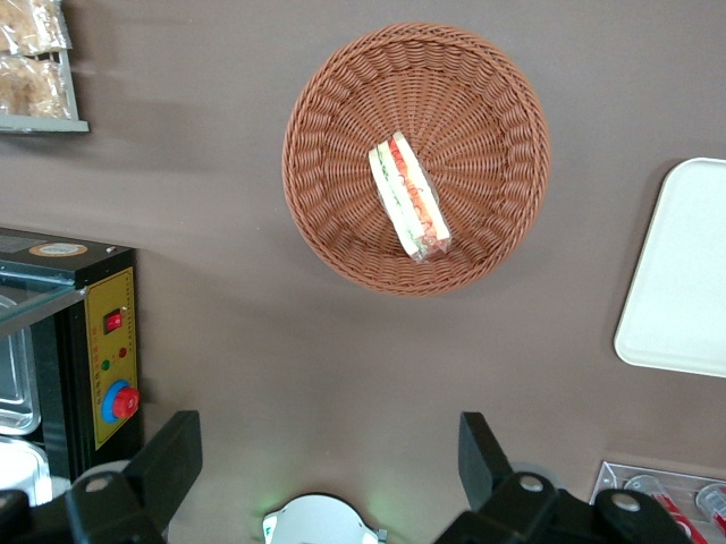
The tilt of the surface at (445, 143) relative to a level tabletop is 2°.
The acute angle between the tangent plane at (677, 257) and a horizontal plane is 1°.
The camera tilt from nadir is 17°.
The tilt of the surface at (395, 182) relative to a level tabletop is 46°.
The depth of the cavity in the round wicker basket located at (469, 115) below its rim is 4.6 centimetres.
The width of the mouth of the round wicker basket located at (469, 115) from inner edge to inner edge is 27.7 centimetres.
